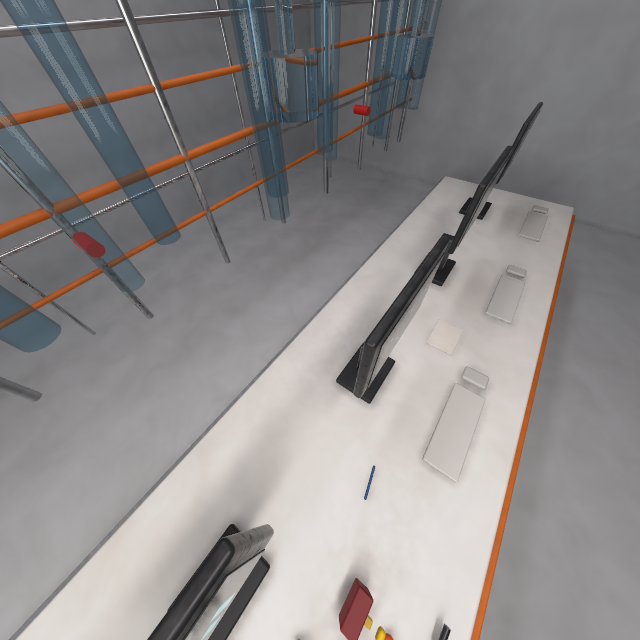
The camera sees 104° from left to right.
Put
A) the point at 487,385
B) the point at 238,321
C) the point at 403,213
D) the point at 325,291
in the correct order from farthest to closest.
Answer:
the point at 403,213 > the point at 325,291 > the point at 238,321 > the point at 487,385

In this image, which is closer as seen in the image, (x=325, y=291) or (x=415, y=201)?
(x=325, y=291)

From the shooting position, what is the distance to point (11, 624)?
1.397 meters

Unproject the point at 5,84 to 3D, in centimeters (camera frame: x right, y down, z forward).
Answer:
(-259.6, -194.4, 203.8)

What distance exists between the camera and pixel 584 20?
254.4 cm

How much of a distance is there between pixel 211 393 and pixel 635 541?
121.36 inches

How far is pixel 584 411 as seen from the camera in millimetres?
2011

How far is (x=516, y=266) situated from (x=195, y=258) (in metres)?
3.511

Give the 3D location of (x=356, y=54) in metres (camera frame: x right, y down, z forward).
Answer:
(0.566, -4.115, 3.826)

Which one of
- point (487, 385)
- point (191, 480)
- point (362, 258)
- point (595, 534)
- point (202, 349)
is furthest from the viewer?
point (362, 258)

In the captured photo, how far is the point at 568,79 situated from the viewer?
111.58 inches

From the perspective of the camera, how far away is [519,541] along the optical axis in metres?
1.553

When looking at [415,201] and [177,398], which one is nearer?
[177,398]

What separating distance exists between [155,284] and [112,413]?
5.126ft

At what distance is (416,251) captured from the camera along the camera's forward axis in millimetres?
2068

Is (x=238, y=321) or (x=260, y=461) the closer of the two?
(x=260, y=461)

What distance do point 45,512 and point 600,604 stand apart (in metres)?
3.491

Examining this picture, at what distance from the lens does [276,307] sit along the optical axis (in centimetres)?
275.7

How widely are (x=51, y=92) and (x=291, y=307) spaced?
114.44 inches

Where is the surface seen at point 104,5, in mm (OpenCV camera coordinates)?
(-1967, -2871, 2253)

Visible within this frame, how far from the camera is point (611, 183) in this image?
3.152 m

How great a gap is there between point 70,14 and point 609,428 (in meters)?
5.633

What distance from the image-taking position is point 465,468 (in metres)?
1.130
